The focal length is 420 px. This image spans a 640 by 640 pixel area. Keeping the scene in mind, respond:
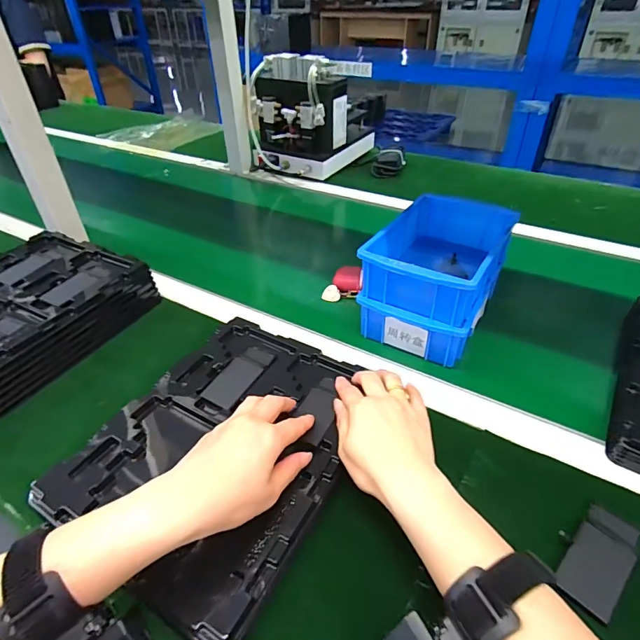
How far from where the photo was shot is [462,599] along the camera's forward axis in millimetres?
241

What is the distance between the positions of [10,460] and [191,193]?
0.791 m

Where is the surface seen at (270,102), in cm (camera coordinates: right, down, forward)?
(-10.9, -47.9, 93.1)

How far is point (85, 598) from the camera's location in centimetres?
24.0

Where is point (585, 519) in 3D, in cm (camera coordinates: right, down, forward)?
(21.8, 16.4, 34.8)

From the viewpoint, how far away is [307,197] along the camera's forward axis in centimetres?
95.9

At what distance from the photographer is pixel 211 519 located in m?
0.276

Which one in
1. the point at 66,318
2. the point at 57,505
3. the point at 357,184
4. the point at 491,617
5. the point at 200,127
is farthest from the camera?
the point at 200,127

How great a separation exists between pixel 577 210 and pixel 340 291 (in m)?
0.631

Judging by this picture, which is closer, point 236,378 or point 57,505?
point 57,505

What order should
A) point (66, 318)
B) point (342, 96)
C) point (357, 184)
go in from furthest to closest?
1. point (357, 184)
2. point (342, 96)
3. point (66, 318)

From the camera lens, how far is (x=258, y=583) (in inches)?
11.87

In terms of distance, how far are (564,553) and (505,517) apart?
46 mm

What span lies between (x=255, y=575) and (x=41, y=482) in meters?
0.206

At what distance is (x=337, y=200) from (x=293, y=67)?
0.961 ft

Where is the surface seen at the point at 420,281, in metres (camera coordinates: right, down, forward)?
(0.106, -0.041, 0.446)

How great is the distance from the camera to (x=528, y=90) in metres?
2.050

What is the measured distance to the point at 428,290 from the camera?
1.465ft

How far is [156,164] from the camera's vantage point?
99.5 cm

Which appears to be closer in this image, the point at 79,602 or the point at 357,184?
the point at 79,602

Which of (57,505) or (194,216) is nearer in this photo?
(57,505)

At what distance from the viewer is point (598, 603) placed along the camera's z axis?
0.987 feet

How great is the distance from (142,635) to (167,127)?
1.384 metres
